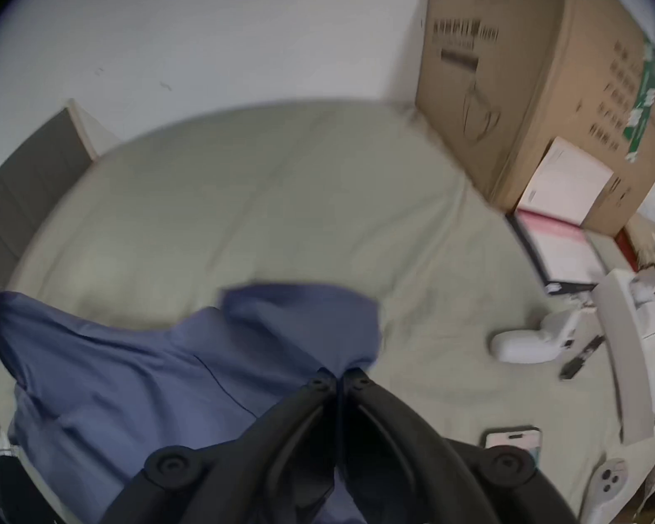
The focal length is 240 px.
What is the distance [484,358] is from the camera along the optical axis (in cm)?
19.7

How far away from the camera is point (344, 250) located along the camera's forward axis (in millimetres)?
281

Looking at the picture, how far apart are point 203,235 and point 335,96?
70.9cm

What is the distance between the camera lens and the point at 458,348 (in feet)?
0.68

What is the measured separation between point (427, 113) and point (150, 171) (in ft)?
2.60

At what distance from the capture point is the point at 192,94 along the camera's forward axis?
2.160 feet

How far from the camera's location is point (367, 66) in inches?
24.21

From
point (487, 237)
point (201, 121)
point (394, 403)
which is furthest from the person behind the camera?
point (201, 121)

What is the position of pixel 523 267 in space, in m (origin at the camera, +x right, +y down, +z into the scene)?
(0.279, 0.005, 0.262)

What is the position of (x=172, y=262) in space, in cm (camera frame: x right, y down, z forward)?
(-21.2, -0.1, 28.0)

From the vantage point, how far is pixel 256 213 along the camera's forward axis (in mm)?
326

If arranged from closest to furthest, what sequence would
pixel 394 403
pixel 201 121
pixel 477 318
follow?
pixel 394 403 < pixel 477 318 < pixel 201 121

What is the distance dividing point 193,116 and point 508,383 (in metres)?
1.14

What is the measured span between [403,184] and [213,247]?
11.96 inches

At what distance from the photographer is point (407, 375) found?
19.5 centimetres

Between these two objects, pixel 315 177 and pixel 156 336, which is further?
pixel 315 177

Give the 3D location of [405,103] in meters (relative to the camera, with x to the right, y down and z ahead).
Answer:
(0.269, -0.565, 0.687)

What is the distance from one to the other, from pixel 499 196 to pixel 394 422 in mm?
410

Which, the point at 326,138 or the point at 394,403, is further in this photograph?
the point at 326,138

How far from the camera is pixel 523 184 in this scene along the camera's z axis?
0.29 m

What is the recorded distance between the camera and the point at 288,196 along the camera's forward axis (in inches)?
13.60

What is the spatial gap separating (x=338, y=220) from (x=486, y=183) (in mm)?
284
